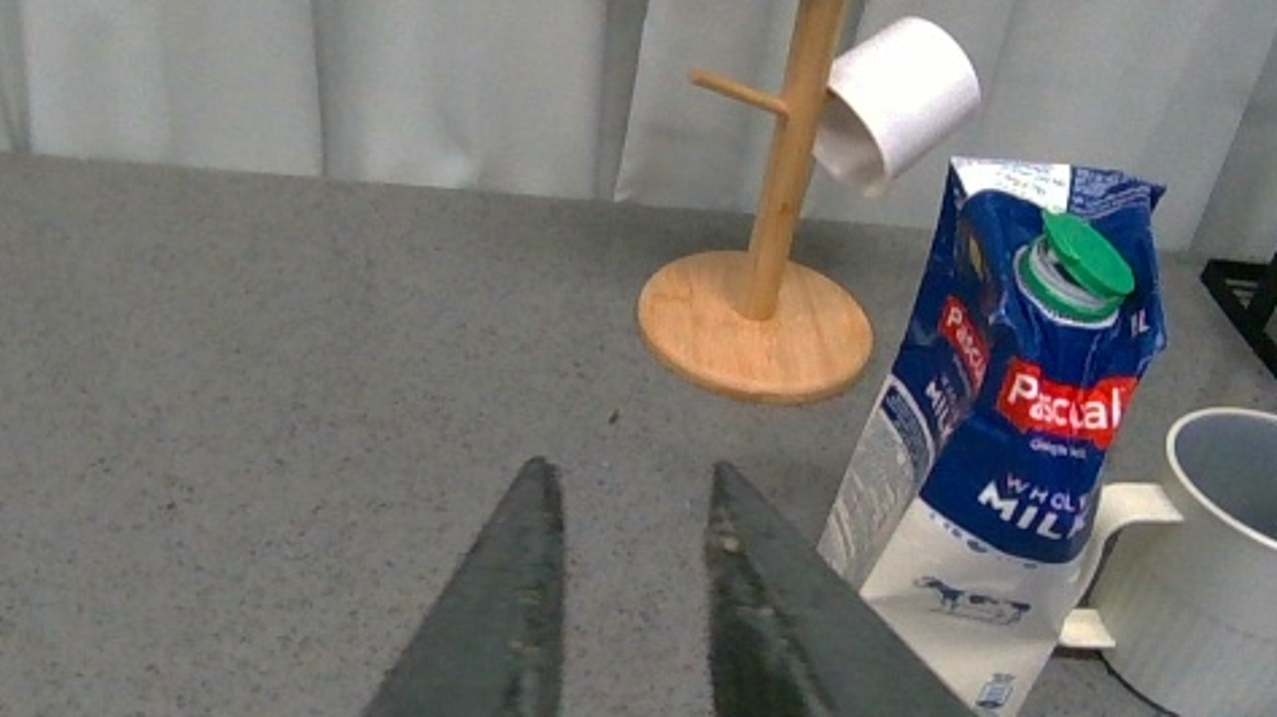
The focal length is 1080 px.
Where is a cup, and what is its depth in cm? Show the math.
Location: (906, 87)
Edges: (847, 54), (927, 148)
Apparent size = √((927 - 847)² + (148 - 54)²) = 123 px
Real size ≈ 6.1 cm
Distance = focal length · real size / apparent size = 1080 · 6.1 / 123 = 53.6 cm
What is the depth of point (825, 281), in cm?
63.7
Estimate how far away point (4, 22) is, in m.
0.700
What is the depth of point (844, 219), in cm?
72.3
